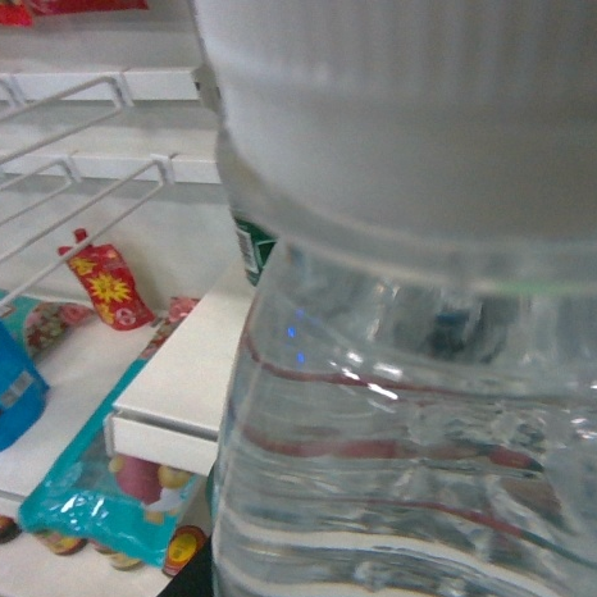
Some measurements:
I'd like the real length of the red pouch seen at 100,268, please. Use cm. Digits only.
14.6
